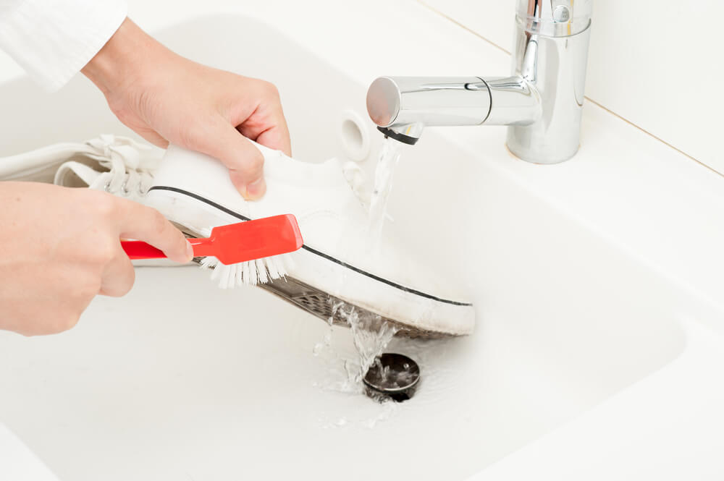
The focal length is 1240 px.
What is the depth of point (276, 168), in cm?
88.9
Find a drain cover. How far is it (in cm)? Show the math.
Location: (392, 377)
Edge pixels: (365, 386), (419, 369)
Size in the image = √((419 − 365)² + (386 − 369)²) = 57 px
Actual size ≈ 4.5 cm
Depth = focal length × actual size / size in the image = 1240 × 4.5 / 57 = 97.9 cm
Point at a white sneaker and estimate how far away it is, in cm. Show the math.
Location: (323, 235)
Edge pixels: (163, 157), (470, 325)
Size in the image = √((470 − 163)² + (325 − 157)²) = 350 px
Actual size ≈ 25.5 cm
Depth = focal length × actual size / size in the image = 1240 × 25.5 / 350 = 90.3 cm
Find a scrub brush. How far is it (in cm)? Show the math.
Location: (238, 250)
Edge pixels: (129, 257), (302, 243)
Size in the image = √((302 − 129)² + (257 − 243)²) = 174 px
Actual size ≈ 11.5 cm
Depth = focal length × actual size / size in the image = 1240 × 11.5 / 174 = 82.0 cm
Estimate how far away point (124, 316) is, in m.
1.04
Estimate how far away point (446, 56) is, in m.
1.05
